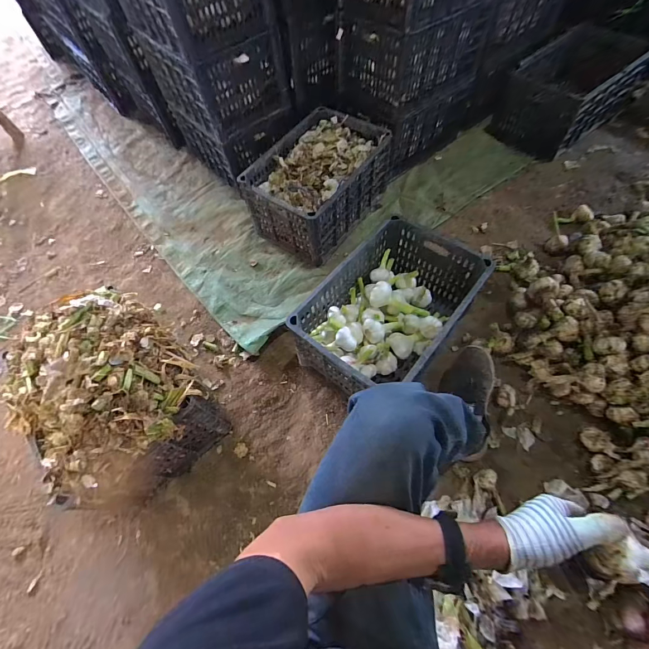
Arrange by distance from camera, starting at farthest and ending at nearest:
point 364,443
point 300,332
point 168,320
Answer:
point 168,320 → point 300,332 → point 364,443

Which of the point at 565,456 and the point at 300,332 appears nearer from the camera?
the point at 300,332

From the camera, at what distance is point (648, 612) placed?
0.341 meters

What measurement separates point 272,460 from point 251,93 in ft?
3.717

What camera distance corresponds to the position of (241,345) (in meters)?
0.947

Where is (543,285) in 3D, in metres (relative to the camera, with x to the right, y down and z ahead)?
(0.618, -0.111, 0.916)

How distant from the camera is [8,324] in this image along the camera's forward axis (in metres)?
1.150

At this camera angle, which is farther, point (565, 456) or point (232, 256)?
point (232, 256)

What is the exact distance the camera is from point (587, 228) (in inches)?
42.69

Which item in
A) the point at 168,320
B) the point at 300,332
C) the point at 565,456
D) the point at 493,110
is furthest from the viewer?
the point at 493,110

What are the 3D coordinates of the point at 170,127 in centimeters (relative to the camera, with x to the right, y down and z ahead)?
(-69.8, -89.3, 147.4)

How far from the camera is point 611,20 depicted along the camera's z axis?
1.176 metres

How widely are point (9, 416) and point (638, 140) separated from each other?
7.243ft

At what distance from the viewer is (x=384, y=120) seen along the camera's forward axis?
1117 mm

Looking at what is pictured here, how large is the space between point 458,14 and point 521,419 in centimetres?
118.5

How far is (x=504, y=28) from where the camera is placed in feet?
3.973

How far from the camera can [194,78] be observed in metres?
0.944

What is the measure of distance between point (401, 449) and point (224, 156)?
3.827 feet

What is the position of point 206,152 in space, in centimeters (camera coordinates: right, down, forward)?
(-47.5, -69.0, 130.2)

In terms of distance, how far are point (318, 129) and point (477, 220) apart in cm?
66.5

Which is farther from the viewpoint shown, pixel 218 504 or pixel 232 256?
pixel 232 256

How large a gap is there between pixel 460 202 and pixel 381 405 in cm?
111.9

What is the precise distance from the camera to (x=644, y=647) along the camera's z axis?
339 millimetres
